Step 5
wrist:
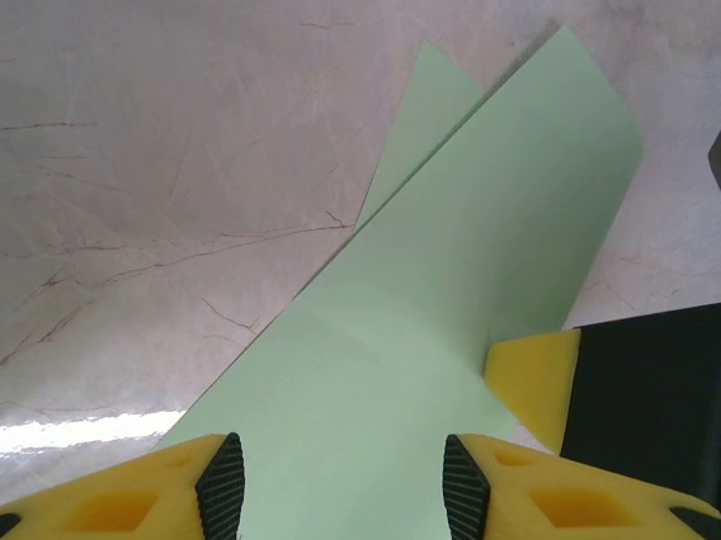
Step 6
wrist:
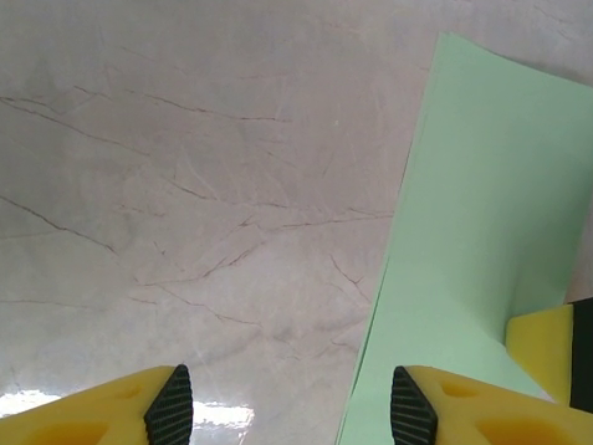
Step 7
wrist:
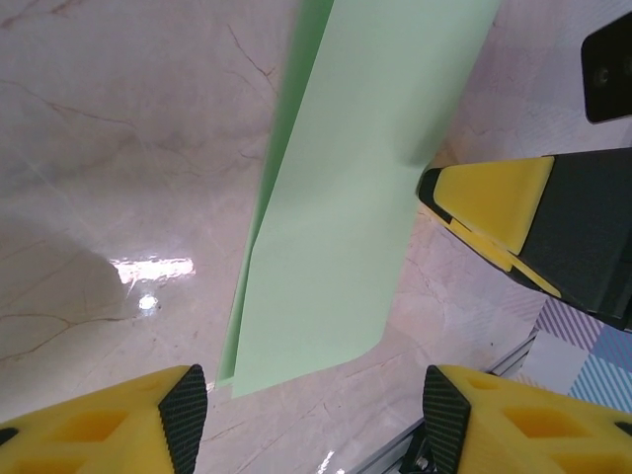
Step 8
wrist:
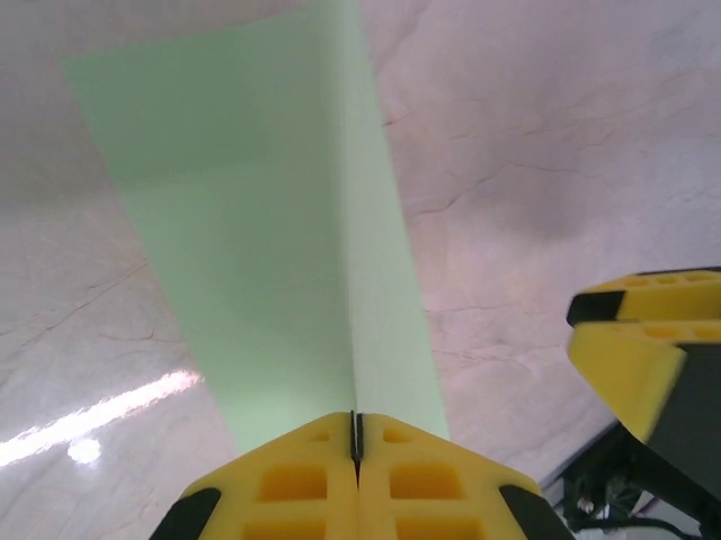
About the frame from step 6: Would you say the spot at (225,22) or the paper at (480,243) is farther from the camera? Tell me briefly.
The paper at (480,243) is more distant.

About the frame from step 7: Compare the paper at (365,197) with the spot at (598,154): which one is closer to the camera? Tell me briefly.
The closer one is the spot at (598,154).

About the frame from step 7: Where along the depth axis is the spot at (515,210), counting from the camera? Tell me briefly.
I'd say 5.2 inches.

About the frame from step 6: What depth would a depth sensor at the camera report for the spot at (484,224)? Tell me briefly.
8.0 inches, roughly.

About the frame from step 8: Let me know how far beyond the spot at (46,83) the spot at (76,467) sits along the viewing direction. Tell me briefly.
By about 1.1 inches.

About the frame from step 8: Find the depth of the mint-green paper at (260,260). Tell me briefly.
The camera is 6.9 inches from the mint-green paper at (260,260).

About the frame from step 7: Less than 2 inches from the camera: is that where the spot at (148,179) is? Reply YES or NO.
NO

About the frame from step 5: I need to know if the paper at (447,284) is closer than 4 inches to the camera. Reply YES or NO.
NO

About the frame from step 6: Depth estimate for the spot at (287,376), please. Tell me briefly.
It's roughly 6.5 inches from the lens.

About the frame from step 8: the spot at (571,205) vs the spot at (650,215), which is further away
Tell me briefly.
The spot at (650,215) is the more distant one.

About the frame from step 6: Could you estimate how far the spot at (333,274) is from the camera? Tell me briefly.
Around 6.6 inches.

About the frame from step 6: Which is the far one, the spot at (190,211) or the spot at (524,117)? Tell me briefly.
The spot at (524,117) is the more distant one.

